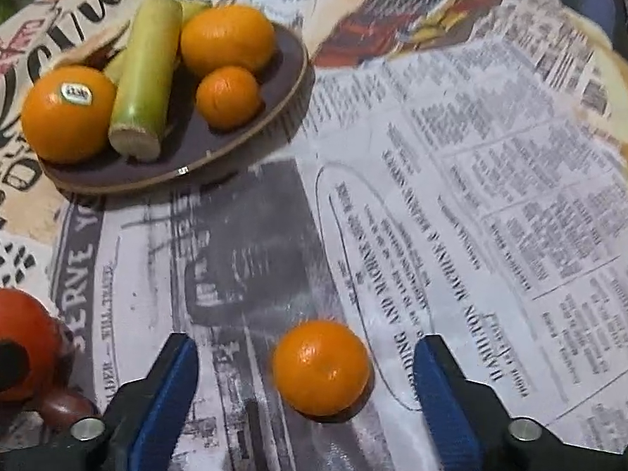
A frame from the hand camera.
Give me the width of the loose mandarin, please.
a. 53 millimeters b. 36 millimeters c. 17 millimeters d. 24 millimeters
b

